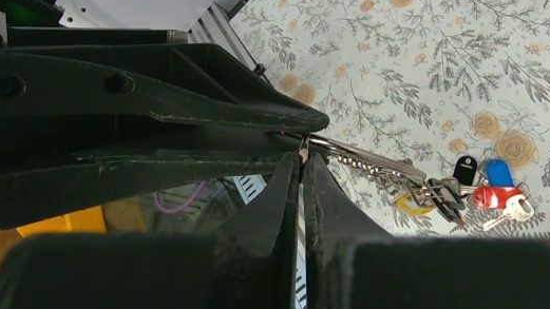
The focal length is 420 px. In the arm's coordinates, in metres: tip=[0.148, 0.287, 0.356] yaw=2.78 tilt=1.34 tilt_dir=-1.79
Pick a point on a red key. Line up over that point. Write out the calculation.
Red key: pixel (488, 196)
Where the gripper would land: (491, 246)
Offset right in the picture ~ 0.006 m
Offset up in the picture ~ 0.049 m
Picture right, in the arm's axes = (cos(yaw), sin(yaw)) = (cos(2.78), sin(2.78)) = (-0.935, 0.354)
Picture up, in the arm's axes = (-sin(yaw), cos(yaw)) = (-0.354, -0.935)
Move = offset right * picture right + offset up * picture up = 0.006 * (-0.935, 0.354) + 0.049 * (-0.354, -0.935) = (-0.023, -0.044) m
Target = tip + move = (0.148, 0.287) + (-0.023, -0.044) = (0.125, 0.243) m
Length of the move = sqrt((-0.023)**2 + (-0.044)**2) = 0.050 m
Already lined up (within 0.02 m)? 0.050 >= 0.02, so no
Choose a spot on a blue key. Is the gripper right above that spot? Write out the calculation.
Blue key: pixel (497, 172)
Where the gripper would land: (491, 246)
Offset right in the picture ~ 0.020 m
Offset up in the picture ~ 0.073 m
Picture right, in the arm's axes = (cos(yaw), sin(yaw)) = (cos(2.78), sin(2.78)) = (-0.935, 0.354)
Picture up, in the arm's axes = (-sin(yaw), cos(yaw)) = (-0.354, -0.935)
Move = offset right * picture right + offset up * picture up = 0.020 * (-0.935, 0.354) + 0.073 * (-0.354, -0.935) = (-0.045, -0.061) m
Target = tip + move = (0.148, 0.287) + (-0.045, -0.061) = (0.103, 0.226) m
Length of the move = sqrt((-0.045)**2 + (-0.061)**2) = 0.076 m
Lined up (within 0.02 m)? 0.076 >= 0.02, so no
